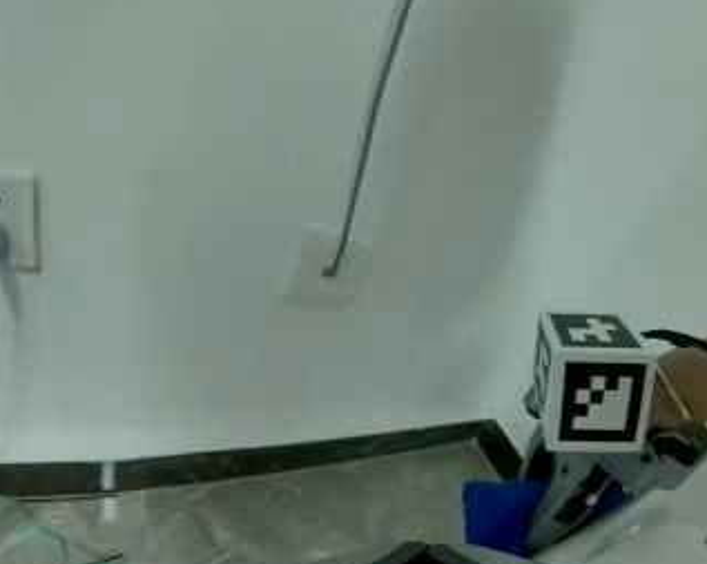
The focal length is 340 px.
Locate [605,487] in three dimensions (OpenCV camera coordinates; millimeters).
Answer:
(186, 143, 172)

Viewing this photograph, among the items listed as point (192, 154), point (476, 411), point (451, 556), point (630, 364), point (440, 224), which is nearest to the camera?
point (451, 556)

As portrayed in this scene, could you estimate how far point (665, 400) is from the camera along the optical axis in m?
0.162

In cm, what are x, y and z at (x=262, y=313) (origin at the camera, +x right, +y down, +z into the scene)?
(-10.5, 3.3, 39.0)

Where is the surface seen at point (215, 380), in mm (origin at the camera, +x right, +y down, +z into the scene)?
(-178, 115, 407)

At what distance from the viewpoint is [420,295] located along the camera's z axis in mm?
469

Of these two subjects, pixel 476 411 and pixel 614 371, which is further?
pixel 476 411

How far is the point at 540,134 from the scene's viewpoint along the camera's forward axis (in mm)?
386

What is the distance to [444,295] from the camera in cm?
48.8

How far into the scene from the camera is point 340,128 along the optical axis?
1.038 ft

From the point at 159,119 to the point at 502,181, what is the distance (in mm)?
369

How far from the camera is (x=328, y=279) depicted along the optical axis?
0.401 metres

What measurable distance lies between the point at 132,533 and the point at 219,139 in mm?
516

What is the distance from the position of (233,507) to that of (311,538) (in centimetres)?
14.1

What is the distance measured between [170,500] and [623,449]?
1.953 ft

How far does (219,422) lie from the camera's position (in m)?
0.441

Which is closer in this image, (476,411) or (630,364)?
(630,364)

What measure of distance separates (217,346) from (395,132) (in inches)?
11.78

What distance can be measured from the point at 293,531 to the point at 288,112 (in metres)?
0.574

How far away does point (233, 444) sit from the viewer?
1.538ft

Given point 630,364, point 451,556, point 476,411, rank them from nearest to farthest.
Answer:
point 451,556
point 630,364
point 476,411

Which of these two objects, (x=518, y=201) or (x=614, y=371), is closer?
(x=614, y=371)

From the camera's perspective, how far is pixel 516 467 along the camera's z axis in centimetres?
70.3
